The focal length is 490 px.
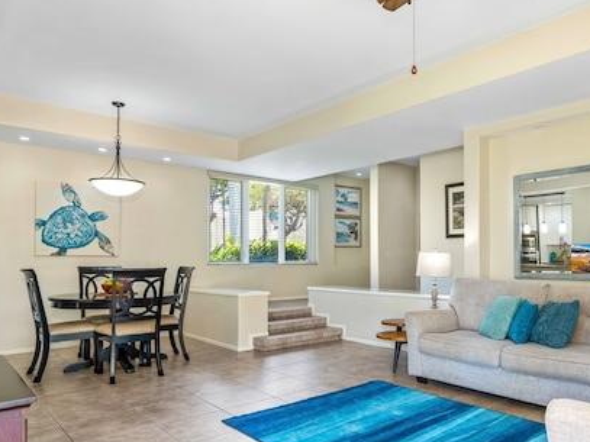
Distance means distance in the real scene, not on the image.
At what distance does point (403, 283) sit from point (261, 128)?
3584 millimetres

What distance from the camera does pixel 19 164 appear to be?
6.02 meters

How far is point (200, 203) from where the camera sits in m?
7.31

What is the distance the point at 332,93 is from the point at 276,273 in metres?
3.99

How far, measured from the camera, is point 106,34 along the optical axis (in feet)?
11.7

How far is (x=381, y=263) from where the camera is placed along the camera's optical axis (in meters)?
7.54

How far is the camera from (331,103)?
4956mm

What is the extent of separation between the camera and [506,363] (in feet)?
11.4

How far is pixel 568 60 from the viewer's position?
300cm

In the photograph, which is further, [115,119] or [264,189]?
[264,189]

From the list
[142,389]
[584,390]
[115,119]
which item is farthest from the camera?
[115,119]

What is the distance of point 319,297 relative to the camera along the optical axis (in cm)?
696

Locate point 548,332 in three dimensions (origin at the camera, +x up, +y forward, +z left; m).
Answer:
(-0.82, 3.46, -1.86)

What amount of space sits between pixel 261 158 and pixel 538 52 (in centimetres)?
385

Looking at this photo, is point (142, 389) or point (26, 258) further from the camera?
point (26, 258)

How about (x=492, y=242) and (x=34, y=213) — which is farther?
(x=34, y=213)

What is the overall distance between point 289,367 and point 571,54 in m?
3.71

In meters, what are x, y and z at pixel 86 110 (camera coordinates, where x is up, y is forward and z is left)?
(1.17, 5.49, 2.17)

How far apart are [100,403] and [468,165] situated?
149 inches

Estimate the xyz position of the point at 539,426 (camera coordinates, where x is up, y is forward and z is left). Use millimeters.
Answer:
(-1325, 3046, -1577)

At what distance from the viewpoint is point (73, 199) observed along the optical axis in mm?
6288

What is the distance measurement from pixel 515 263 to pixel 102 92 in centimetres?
422

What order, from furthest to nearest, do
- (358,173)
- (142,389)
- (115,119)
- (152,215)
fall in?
(358,173) → (152,215) → (115,119) → (142,389)
